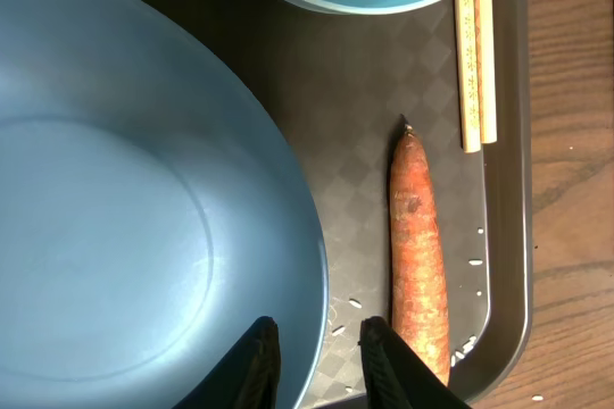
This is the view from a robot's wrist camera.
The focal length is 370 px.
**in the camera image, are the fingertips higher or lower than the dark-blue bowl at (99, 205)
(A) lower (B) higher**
(A) lower

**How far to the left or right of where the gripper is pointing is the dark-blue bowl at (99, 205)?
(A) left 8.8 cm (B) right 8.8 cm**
(A) left 8.8 cm

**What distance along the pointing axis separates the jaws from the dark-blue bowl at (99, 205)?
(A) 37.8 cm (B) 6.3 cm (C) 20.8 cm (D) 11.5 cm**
(B) 6.3 cm

